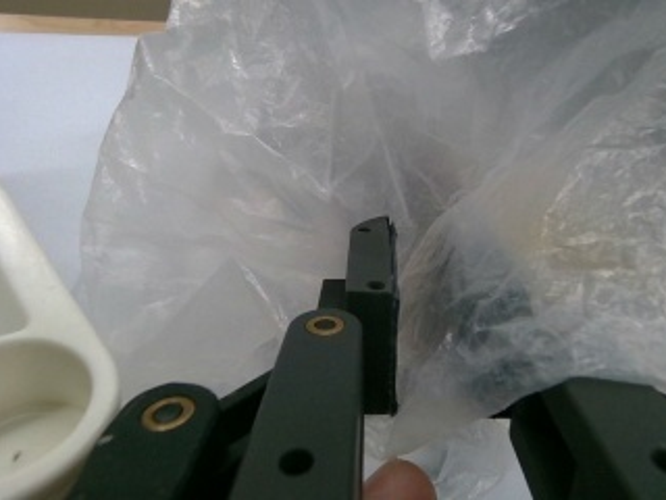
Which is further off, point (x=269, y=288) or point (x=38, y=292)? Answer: Looks like point (x=269, y=288).
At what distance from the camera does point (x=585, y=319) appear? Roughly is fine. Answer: It's 6 centimeters away.
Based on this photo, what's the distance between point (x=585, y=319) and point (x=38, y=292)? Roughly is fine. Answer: roughly 7 centimeters
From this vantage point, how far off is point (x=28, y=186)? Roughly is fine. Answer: 20 centimeters, roughly.
